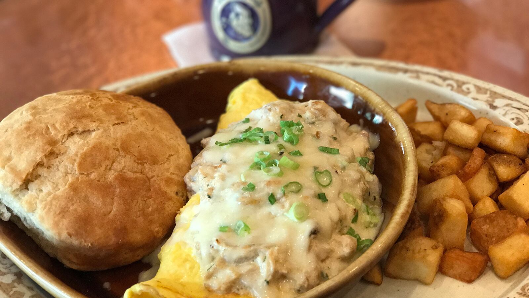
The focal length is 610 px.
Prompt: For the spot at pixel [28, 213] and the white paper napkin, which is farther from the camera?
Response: The white paper napkin, it's more distant.

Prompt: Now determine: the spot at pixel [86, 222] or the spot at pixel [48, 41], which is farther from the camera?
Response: The spot at pixel [48, 41].

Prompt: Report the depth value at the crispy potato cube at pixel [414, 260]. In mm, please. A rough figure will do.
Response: Depth: 259 millimetres.

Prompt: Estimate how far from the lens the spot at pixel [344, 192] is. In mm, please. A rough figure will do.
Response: It's 261 millimetres away.

